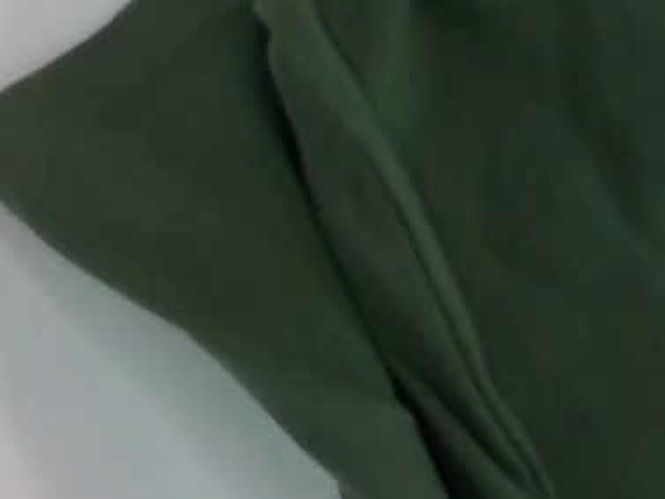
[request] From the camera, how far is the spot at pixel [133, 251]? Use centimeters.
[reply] 21.6 centimeters
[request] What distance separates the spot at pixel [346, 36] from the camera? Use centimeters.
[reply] 23.4 centimeters
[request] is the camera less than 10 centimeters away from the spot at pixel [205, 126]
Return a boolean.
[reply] false
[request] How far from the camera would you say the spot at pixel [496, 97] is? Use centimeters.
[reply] 24.6 centimeters
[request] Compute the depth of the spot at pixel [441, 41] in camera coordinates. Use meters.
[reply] 0.244 meters
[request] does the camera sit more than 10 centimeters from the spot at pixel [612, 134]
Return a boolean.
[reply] true
